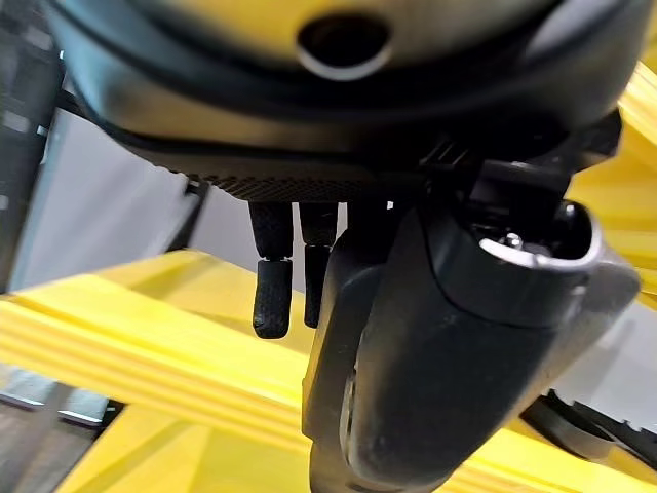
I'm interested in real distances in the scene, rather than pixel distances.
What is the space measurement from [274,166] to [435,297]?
43 mm

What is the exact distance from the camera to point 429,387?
0.07 m

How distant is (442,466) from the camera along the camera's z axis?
0.07 meters

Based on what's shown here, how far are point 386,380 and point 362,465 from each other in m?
0.03

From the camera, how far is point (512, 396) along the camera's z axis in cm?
6.4

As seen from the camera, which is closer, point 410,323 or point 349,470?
point 410,323

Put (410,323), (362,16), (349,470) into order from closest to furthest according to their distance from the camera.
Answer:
(362,16) < (410,323) < (349,470)

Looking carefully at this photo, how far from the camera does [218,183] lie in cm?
7.7

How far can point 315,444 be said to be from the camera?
0.351 ft

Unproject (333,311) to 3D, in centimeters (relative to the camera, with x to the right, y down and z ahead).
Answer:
(-0.3, 1.4, 8.2)

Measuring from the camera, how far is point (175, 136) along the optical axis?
0.06 metres

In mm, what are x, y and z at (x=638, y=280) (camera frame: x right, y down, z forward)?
(67, 5, 71)

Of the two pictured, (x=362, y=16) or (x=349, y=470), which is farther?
(x=349, y=470)

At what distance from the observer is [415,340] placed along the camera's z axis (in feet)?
0.21

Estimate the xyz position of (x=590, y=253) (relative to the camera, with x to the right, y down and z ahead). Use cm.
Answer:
(4.6, -0.1, 5.8)

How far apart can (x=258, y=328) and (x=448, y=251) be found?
0.380ft

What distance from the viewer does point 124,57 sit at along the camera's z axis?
0.05 metres

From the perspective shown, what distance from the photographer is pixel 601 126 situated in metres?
0.06

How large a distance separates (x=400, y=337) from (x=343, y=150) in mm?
40

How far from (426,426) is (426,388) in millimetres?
10

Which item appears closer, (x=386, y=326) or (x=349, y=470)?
(x=386, y=326)

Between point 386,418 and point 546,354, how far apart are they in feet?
0.12

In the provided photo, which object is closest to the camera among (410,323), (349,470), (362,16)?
(362,16)
